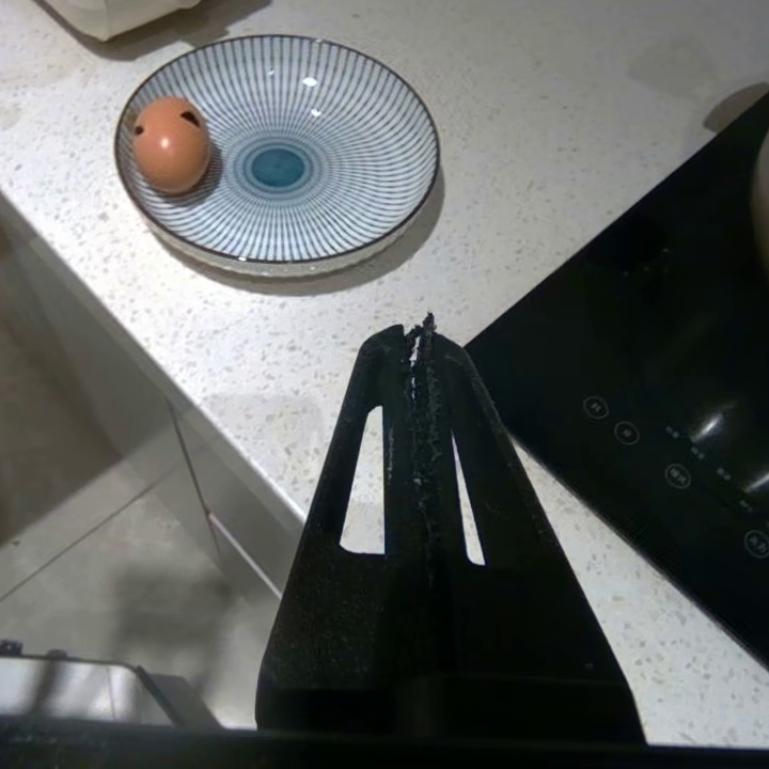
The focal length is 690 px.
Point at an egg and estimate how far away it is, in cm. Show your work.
Pixel: (172, 151)
Opposite edges: (171, 97), (171, 193)
Size in pixels = 193 − 97 = 96 px
Physical size ≈ 5.3 cm
Depth = focal length × physical size ÷ size in pixels = 690 × 5.3 ÷ 96 = 38.1 cm
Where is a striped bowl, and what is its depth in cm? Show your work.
Pixel: (310, 195)
Opposite edges: (116, 155), (438, 155)
Size in pixels = 438 − 116 = 322 px
Physical size ≈ 17.9 cm
Depth = focal length × physical size ÷ size in pixels = 690 × 17.9 ÷ 322 = 38.4 cm
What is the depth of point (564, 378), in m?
0.35
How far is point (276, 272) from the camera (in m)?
0.36
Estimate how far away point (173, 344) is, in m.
0.35
